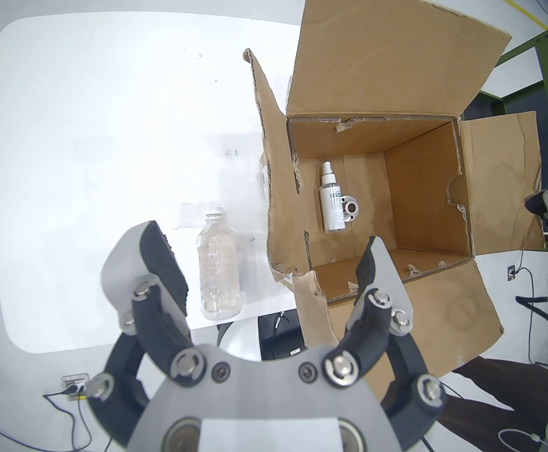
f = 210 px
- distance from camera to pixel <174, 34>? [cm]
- Approx. 35.4 centimetres
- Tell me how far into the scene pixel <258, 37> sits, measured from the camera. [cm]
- Approx. 39.1 centimetres
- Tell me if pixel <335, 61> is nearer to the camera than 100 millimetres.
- No
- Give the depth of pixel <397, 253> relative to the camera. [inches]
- Approx. 16.6 inches
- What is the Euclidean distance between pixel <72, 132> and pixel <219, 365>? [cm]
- Approx. 45.0 centimetres
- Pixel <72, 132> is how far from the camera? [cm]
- Approx. 31.7 centimetres
